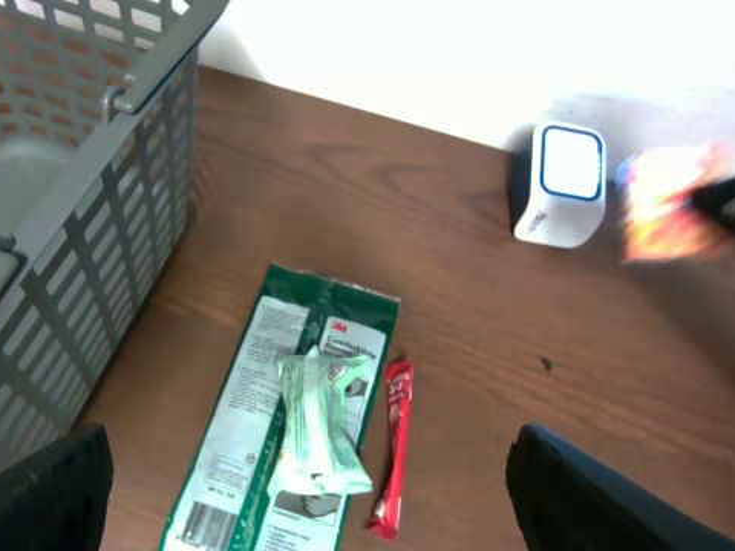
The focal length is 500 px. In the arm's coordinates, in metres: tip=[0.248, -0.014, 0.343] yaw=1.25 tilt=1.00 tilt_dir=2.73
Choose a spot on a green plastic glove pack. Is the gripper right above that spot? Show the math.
Green plastic glove pack: pixel (250, 505)
Going straight down, the gripper lands at: (235, 543)
Gap right in the image ≈ 0.009 m
Gap up in the image ≈ 0.026 m
Image right, in the arm's axes = (cos(yaw), sin(yaw)) = (cos(1.25), sin(1.25)) = (0.315, 0.949)
Image up, in the arm's axes = (-sin(yaw), cos(yaw)) = (-0.949, 0.315)
Move = gap right * image right + gap up * image up = 0.009 * (0.315, 0.949) + 0.026 * (-0.949, 0.315) = (-0.022, 0.017) m
Target = tip + move = (0.248, -0.014) + (-0.022, 0.017) = (0.226, 0.003) m
Length of the move = sqrt((-0.022)^2 + 0.017^2) = 0.028 m
Lined up (within 0.02 m)? 0.028 >= 0.02, so no
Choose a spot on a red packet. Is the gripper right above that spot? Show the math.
Red packet: pixel (383, 522)
Going straight down, the gripper lands at: (235, 543)
Gap right in the image ≈ 0.117 m
Gap up in the image ≈ 0.016 m
Image right, in the arm's axes = (cos(yaw), sin(yaw)) = (cos(1.25), sin(1.25)) = (0.315, 0.949)
Image up, in the arm's axes = (-sin(yaw), cos(yaw)) = (-0.949, 0.315)
Move = gap right * image right + gap up * image up = 0.117 * (0.315, 0.949) + 0.016 * (-0.949, 0.315) = (0.022, 0.116) m
Target = tip + move = (0.248, -0.014) + (0.022, 0.116) = (0.270, 0.102) m
Length of the move = sqrt(0.022^2 + 0.116^2) = 0.118 m
Lined up (within 0.02 m)? 0.118 >= 0.02, so no
